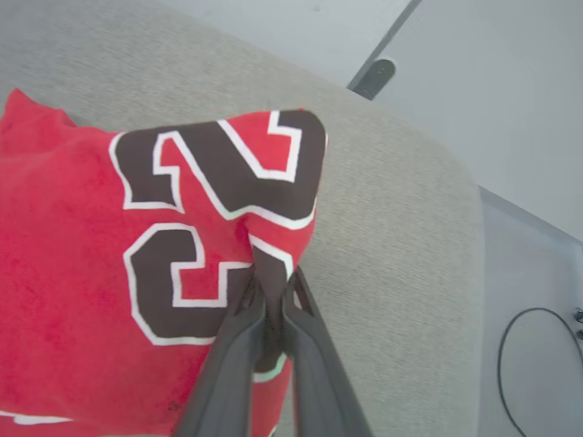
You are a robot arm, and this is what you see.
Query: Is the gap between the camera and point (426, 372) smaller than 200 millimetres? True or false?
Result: False
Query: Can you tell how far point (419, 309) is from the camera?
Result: About 272 millimetres
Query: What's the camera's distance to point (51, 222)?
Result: About 150 millimetres
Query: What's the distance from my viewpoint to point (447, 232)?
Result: About 317 millimetres
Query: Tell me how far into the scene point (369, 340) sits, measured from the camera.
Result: About 244 millimetres
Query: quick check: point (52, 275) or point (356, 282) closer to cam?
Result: Point (52, 275)
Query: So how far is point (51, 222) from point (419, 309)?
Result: About 279 millimetres
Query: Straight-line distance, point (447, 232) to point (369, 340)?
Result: About 146 millimetres
